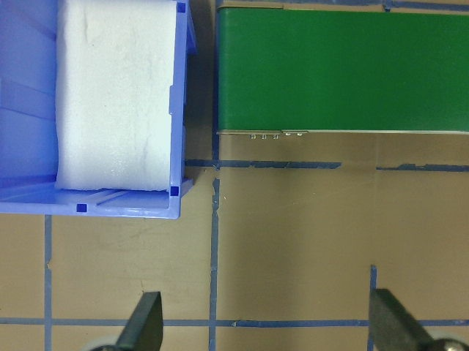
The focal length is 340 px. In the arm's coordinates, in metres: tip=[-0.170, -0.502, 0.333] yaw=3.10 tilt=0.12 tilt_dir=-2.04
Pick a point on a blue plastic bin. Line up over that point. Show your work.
Blue plastic bin: at (28, 21)
Spot straight below the gripper: (235, 215)
Offset right in the image ≈ -0.237 m
Offset up in the image ≈ 0.242 m
Image right, in the arm's axes = (cos(yaw), sin(yaw)) = (cos(3.10), sin(3.10)) = (-0.999, 0.042)
Image up, in the arm's axes = (-sin(yaw), cos(yaw)) = (-0.042, -0.999)
Move = offset right * image right + offset up * image up = -0.237 * (-0.999, 0.042) + 0.242 * (-0.042, -0.999) = (0.227, -0.252) m
Goal = tip + move = (-0.170, -0.502) + (0.227, -0.252) = (0.057, -0.754) m
Length of the move = sqrt(0.227^2 + (-0.252)^2) = 0.339 m
Lined up before moving (within 0.02 m)? 0.339 >= 0.02, so no
